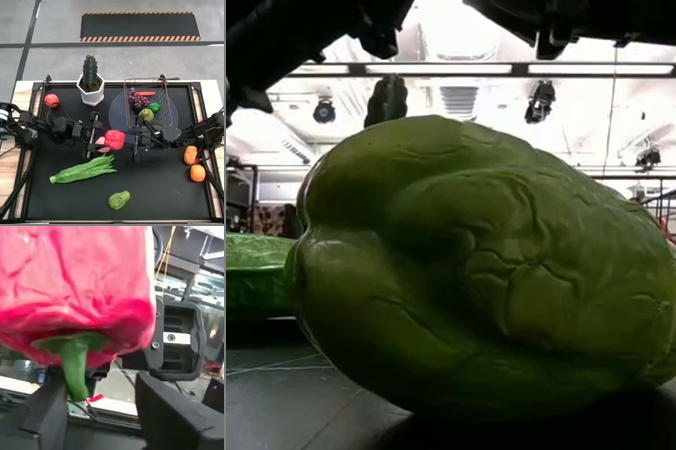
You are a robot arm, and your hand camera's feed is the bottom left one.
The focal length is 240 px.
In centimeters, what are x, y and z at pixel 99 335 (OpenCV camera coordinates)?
(-0.5, -0.1, 9.1)

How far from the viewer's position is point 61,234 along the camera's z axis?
79mm

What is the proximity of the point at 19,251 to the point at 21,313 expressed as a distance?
2.0cm

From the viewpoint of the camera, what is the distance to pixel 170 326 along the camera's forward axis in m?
0.208

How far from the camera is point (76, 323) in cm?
8.1

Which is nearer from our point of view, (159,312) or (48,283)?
(48,283)

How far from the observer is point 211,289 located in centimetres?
446.0

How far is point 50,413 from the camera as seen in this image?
0.222 feet

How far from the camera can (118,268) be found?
0.082 metres

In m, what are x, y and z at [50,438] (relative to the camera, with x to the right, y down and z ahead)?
(-0.018, 0.030, 0.070)

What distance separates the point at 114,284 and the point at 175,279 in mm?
4567

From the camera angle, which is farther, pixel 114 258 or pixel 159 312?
pixel 159 312

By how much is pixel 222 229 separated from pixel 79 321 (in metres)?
4.666

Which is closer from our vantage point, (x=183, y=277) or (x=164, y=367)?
(x=164, y=367)

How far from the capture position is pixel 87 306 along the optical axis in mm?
80

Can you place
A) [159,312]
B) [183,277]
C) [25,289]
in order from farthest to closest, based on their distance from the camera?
[183,277] → [159,312] → [25,289]

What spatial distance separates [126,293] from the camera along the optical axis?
82mm

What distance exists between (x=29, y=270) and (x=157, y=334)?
0.399 feet

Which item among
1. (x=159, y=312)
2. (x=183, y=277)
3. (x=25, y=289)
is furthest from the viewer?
(x=183, y=277)

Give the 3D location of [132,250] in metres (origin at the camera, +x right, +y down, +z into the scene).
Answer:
(0.007, -0.030, 0.083)

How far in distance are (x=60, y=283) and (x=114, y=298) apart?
0.019m

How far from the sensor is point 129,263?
83 mm

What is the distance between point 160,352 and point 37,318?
11.9cm
